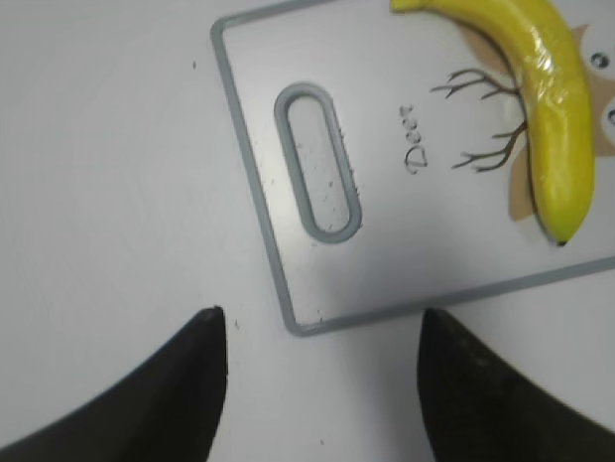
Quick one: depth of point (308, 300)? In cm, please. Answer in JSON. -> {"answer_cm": 33.2}
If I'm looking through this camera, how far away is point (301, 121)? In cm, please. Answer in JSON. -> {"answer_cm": 32.9}
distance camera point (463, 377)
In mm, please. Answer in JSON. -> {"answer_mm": 89}
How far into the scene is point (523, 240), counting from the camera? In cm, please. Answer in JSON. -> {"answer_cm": 31.5}
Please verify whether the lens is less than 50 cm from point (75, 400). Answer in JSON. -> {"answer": true}
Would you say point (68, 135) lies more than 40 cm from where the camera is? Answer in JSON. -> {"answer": false}
